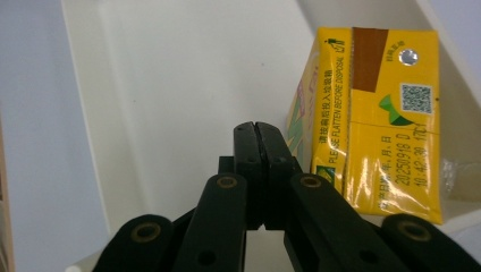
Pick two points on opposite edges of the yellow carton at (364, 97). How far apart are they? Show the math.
True size ≈ 6.3 cm
Opposite edges: (364, 28), (364, 212)
Size in pixels = 212 − 28 = 184 px
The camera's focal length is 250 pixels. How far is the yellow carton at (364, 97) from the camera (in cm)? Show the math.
Depth = focal length × true size ÷ size in pixels = 250 × 6.3 ÷ 184 = 8.6 cm
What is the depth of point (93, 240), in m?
0.186
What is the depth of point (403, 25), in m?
0.126
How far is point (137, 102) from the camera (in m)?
0.204
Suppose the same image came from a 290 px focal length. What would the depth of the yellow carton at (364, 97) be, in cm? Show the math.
Depth = focal length × true size ÷ size in pixels = 290 × 6.3 ÷ 184 = 9.9 cm
